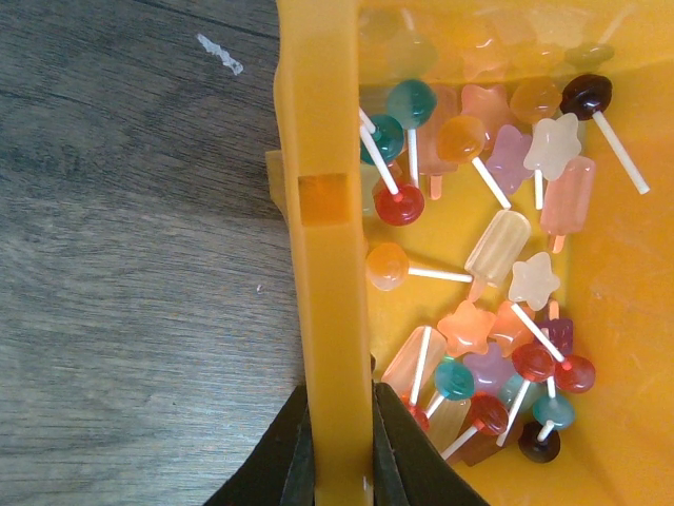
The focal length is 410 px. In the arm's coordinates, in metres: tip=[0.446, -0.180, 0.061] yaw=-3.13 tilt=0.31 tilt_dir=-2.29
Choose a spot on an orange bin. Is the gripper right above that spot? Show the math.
Orange bin: pixel (614, 268)
Where the gripper would land: (343, 407)
Offset right in the picture ≈ 0.099 m
Offset up in the picture ≈ 0.021 m
Picture right, in the arm's axes = (cos(yaw), sin(yaw)) = (cos(-3.13), sin(-3.13)) = (-1.000, -0.012)
Picture up, in the arm's axes = (-sin(yaw), cos(yaw)) = (0.012, -1.000)
Move = offset right × picture right + offset up × picture up = 0.099 × (-1.000, -0.012) + 0.021 × (0.012, -1.000) = (-0.099, -0.022) m
Goal = tip + move = (0.446, -0.180) + (-0.099, -0.022) = (0.347, -0.202) m
Distance to move = √((-0.099)² + (-0.022)²) = 0.101 m
Lined up (within 0.02 m)? 0.101 ≥ 0.02, so no
